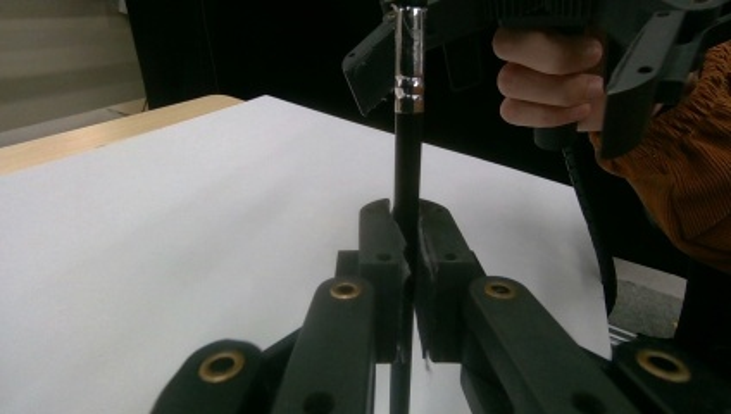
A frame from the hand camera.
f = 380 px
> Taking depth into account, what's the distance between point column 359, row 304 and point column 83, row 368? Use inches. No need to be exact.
8 inches
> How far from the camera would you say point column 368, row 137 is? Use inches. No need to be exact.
21 inches
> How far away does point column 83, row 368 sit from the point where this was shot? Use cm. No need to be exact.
19 centimeters
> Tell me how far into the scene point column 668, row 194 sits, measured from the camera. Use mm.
250 millimeters
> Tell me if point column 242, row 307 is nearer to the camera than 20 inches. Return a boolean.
True
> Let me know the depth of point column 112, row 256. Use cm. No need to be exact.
26 centimeters
